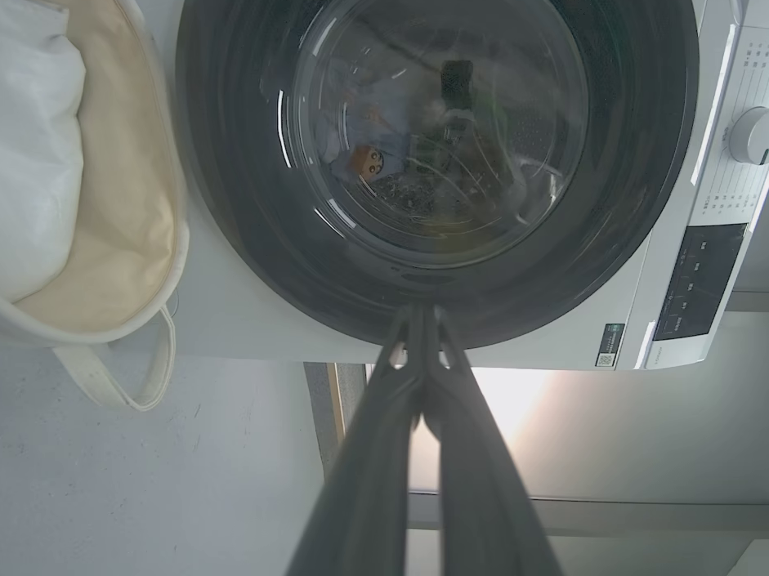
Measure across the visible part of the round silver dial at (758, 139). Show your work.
True size ~ 6.3 cm
Endpoints: (753, 163), (765, 107)
Size in pixels = sqrt((765 - 753)**2 + (163 - 107)**2) = 57 px
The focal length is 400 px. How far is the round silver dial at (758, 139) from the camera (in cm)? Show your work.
Distance from the camera = focal length * true size / size in pixels = 400 * 6.3 / 57 = 44.2 cm
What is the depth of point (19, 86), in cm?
35.1
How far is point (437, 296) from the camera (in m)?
0.470
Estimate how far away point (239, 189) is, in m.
0.428
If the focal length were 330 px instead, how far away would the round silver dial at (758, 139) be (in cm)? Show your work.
Distance from the camera = focal length * true size / size in pixels = 330 * 6.3 / 57 = 36.5 cm
